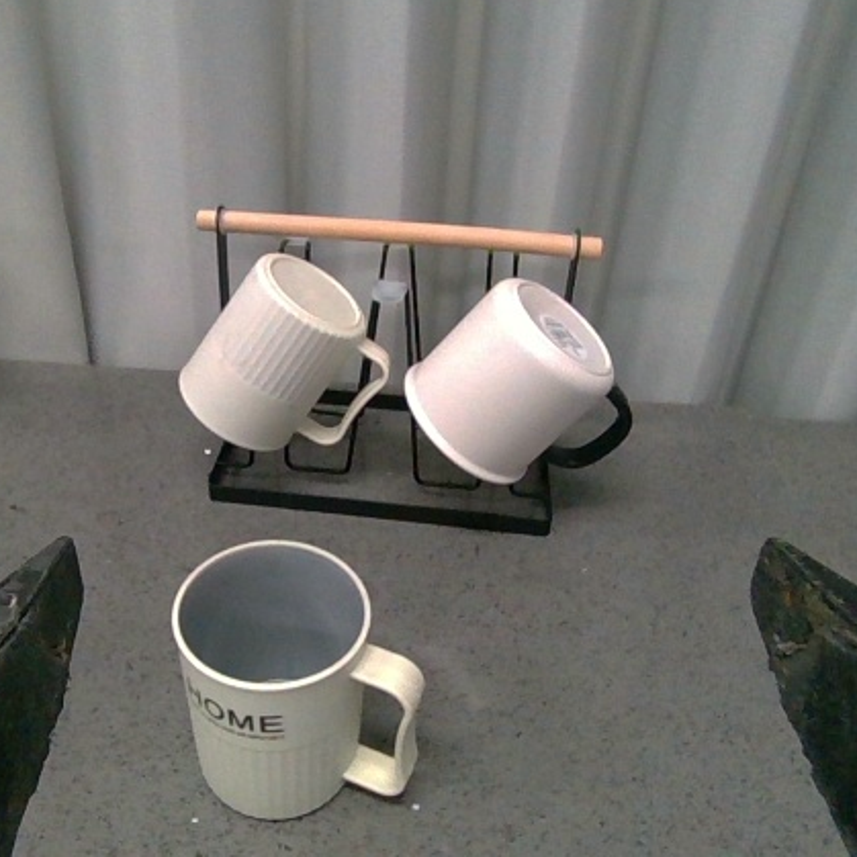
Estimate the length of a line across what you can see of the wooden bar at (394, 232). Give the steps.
Physical size ~ 24.8 cm
Edge pixels: (197, 218), (601, 247)
Size in the image = sqrt((601 - 197)**2 + (247 - 218)**2) = 405 px
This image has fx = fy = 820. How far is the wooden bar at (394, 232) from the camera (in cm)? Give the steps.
Distance = focal length * physical size / size in the image = 820 * 24.8 / 405 = 50.2 cm
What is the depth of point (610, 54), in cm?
56.3
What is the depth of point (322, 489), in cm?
55.8
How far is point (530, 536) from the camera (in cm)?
52.5
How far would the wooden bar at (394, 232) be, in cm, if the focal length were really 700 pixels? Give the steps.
Distance = focal length * physical size / size in the image = 700 * 24.8 / 405 = 42.9 cm
